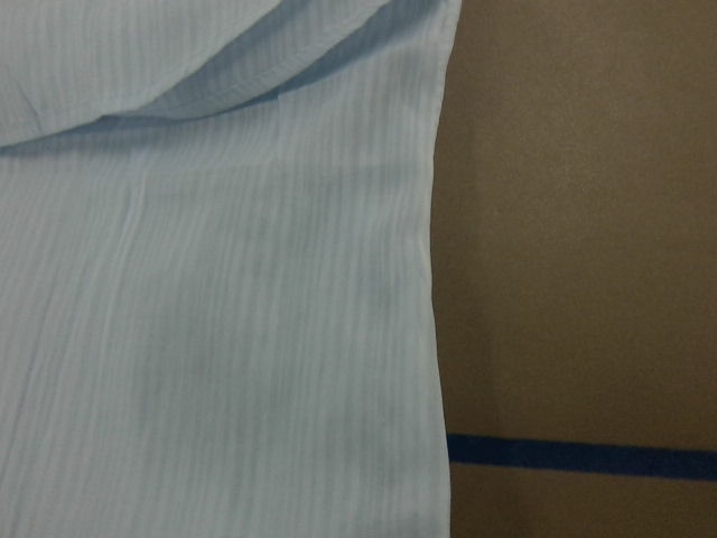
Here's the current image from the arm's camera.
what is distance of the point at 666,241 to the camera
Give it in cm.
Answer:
19.1 cm
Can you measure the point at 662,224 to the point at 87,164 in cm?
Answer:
23.8 cm
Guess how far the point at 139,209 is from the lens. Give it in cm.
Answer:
22.0 cm
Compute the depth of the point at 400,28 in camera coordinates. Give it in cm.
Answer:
21.1 cm
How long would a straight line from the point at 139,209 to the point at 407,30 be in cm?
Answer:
13.4 cm
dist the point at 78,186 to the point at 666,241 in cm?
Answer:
24.0 cm
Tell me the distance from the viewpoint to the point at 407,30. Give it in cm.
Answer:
21.0 cm
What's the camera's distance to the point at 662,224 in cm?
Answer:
19.3 cm
